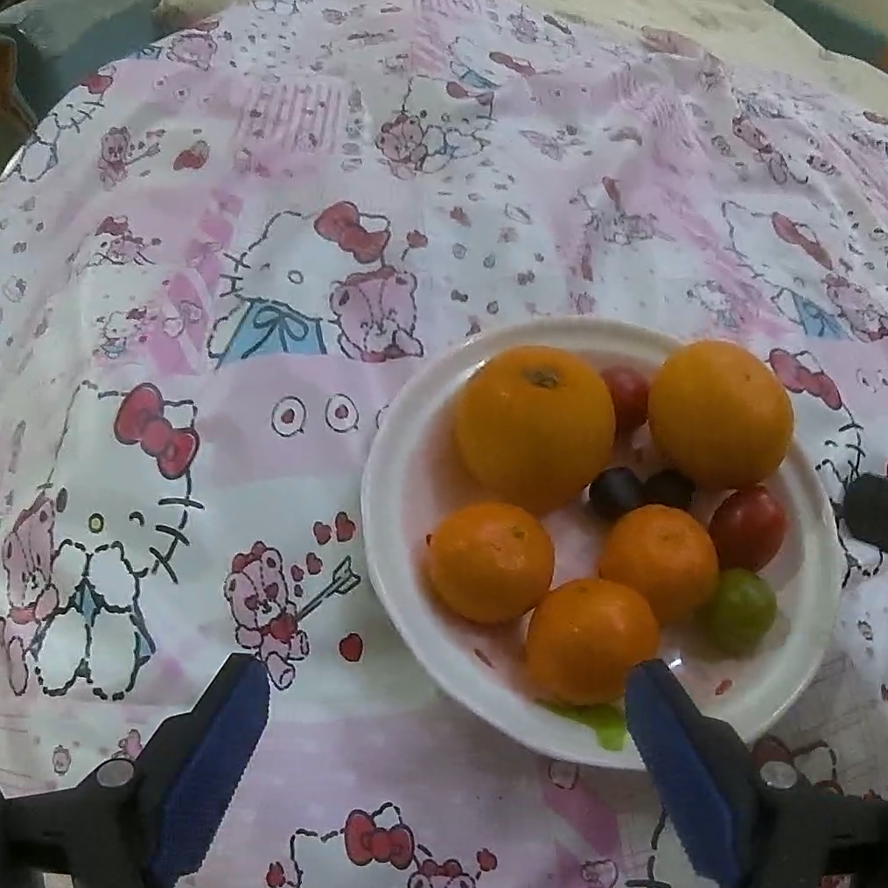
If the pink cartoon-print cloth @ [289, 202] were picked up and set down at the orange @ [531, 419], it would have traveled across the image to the right.
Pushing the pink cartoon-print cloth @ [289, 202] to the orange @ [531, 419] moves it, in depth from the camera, closer
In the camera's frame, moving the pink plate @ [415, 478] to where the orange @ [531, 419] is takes 4.1 cm right, 1.9 cm up and 2.5 cm back.
